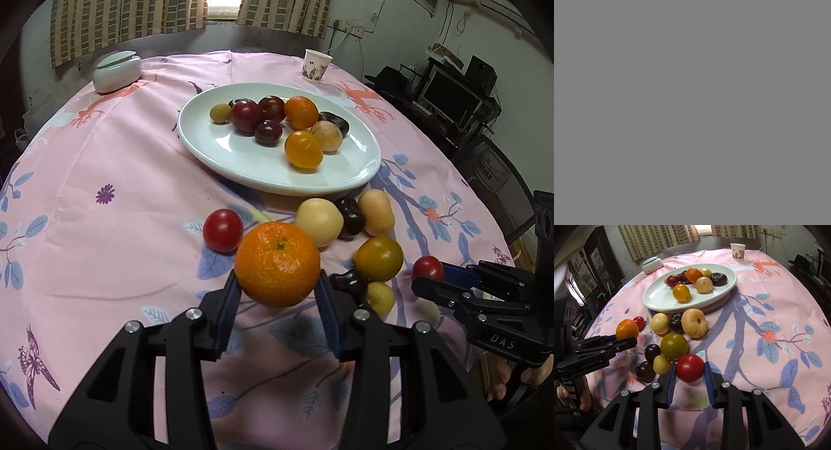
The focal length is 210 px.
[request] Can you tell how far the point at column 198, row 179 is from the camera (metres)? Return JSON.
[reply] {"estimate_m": 0.19}
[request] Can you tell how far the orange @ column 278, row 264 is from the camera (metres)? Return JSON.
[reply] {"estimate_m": 0.10}
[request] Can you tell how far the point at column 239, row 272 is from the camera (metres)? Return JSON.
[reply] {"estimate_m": 0.10}
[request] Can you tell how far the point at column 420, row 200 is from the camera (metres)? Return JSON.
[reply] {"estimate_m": 0.25}
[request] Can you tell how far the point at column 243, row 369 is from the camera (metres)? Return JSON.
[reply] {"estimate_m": 0.11}
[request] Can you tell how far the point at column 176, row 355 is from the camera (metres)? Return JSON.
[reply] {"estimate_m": 0.05}
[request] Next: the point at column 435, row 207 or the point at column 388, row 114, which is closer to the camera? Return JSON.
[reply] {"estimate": "point at column 435, row 207"}
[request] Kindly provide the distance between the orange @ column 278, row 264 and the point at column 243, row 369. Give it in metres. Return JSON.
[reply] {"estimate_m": 0.08}
